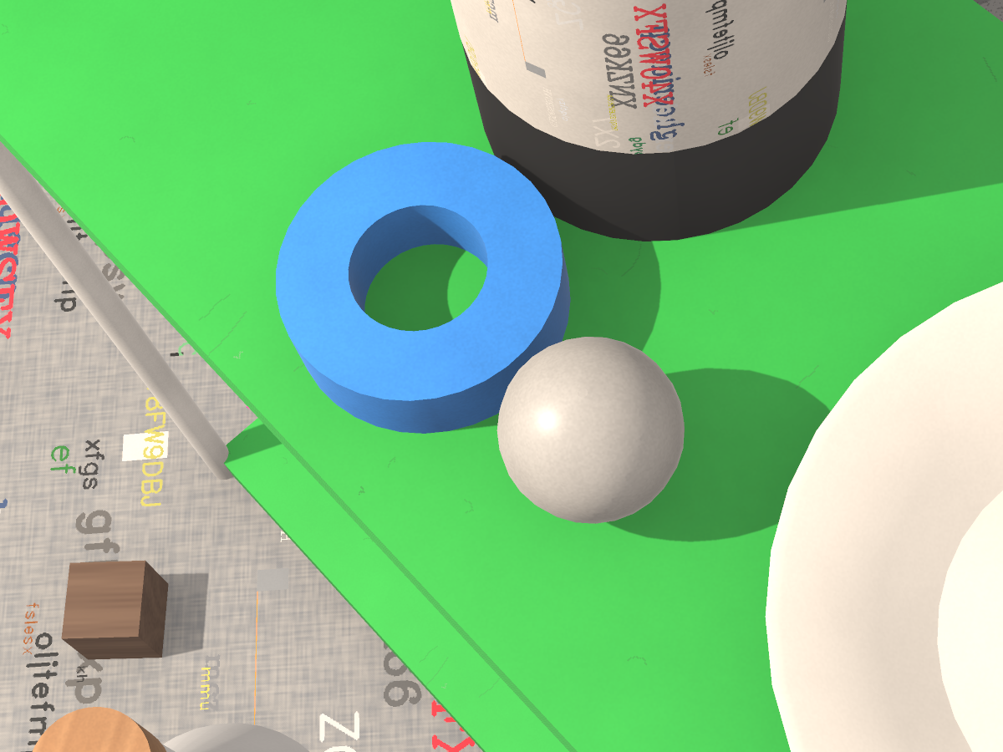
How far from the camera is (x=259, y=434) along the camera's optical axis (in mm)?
764

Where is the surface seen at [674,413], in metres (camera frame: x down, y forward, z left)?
(0.008, 0.375, -0.036)

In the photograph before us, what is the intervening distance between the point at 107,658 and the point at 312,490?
4.30 inches

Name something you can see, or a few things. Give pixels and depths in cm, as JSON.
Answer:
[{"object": "cube", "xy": [115, 610], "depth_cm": 72.2}]

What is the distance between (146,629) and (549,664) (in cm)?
37.7

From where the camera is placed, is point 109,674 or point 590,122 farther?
point 109,674

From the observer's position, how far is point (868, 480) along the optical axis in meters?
0.38

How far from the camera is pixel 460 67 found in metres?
0.45

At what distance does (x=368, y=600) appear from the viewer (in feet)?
2.39

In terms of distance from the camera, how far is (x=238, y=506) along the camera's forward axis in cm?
76.9

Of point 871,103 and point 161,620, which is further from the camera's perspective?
point 161,620

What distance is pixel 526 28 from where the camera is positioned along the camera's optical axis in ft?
1.17

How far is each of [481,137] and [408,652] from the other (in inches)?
12.74

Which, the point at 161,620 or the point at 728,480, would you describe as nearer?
the point at 728,480

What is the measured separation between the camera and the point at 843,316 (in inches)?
16.14

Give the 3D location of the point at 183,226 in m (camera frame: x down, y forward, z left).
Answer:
(-0.037, 0.442, 0.078)

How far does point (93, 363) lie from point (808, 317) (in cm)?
46.9

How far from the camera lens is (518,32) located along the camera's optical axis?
0.36 meters
